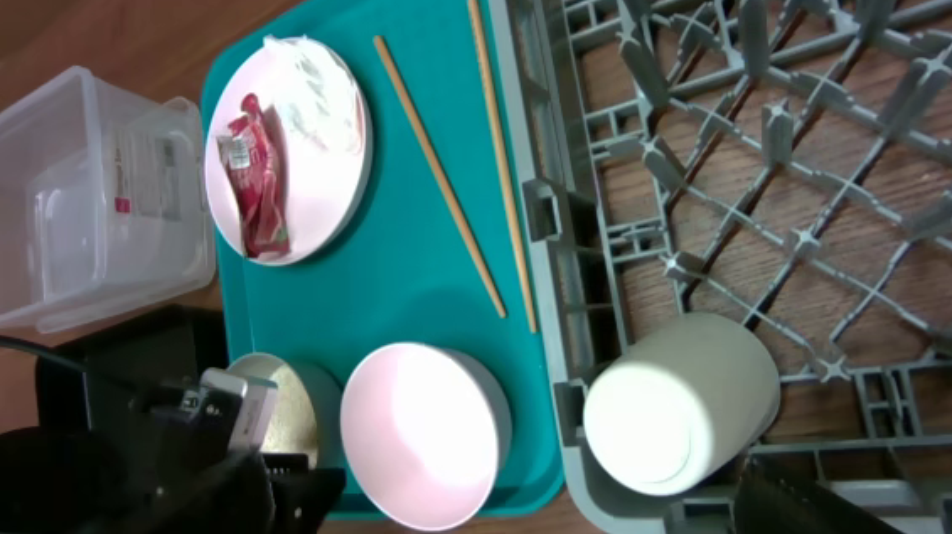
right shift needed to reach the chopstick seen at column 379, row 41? No.
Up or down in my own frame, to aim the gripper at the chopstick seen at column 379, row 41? up
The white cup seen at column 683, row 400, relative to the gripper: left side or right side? right
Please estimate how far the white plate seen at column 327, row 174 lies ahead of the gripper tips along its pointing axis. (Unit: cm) 36.6
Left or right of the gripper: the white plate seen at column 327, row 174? left
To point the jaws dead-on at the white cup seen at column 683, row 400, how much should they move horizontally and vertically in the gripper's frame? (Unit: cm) 7.0 to the right, 5.7 down
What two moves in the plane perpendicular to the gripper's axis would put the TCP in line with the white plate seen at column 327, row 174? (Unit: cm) 14.3 to the left, 3.3 down
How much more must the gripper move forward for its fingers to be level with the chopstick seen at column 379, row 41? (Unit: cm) 39.0
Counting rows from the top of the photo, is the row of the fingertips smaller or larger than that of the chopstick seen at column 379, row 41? Larger.
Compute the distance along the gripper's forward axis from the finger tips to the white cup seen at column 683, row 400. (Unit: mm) 101
